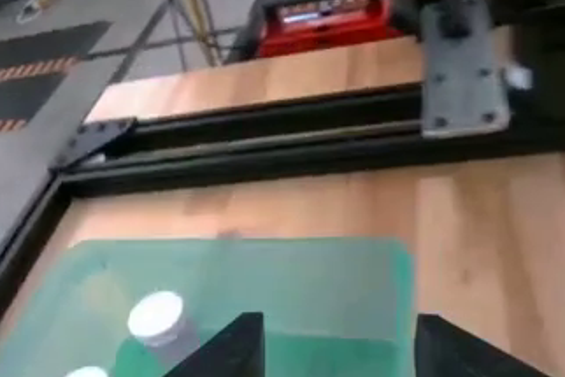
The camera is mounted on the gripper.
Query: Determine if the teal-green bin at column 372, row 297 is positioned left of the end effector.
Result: no
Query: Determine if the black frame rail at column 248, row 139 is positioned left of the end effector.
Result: yes
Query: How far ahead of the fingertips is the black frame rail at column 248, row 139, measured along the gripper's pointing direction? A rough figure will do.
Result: around 14 inches
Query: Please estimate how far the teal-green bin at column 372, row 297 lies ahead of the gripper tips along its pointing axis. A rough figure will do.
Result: around 6 inches
